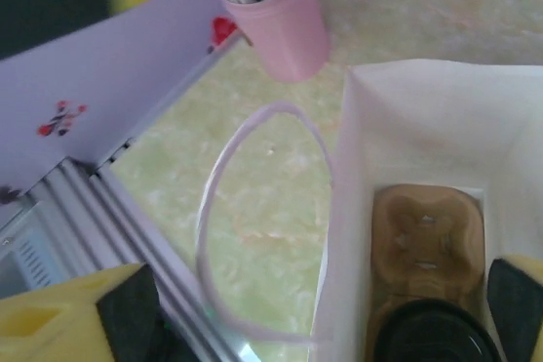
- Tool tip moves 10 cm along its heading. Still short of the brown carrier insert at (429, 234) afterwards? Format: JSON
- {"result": true}
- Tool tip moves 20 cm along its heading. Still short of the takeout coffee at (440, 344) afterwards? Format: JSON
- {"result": false}
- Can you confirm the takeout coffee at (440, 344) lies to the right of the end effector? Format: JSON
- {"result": true}
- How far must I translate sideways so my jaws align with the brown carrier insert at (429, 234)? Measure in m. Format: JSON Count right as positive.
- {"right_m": 0.120}
